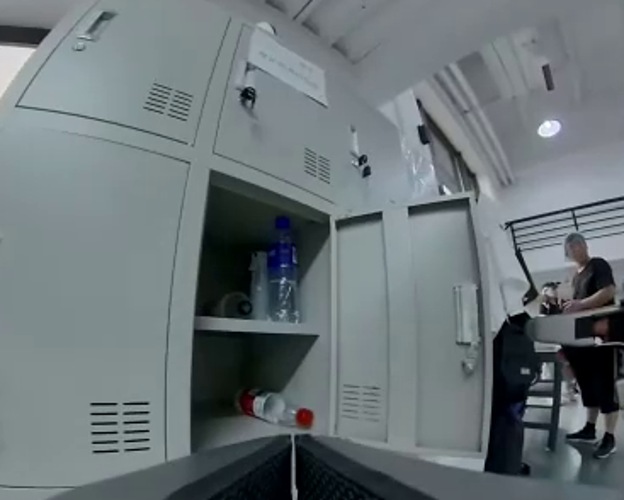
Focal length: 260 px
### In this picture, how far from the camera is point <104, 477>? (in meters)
0.156 meters

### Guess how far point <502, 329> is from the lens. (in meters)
1.159 meters

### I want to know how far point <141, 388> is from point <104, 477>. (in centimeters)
11.6 centimeters

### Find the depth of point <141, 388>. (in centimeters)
22.3 centimeters

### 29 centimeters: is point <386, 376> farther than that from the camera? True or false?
True

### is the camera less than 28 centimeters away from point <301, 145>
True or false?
False

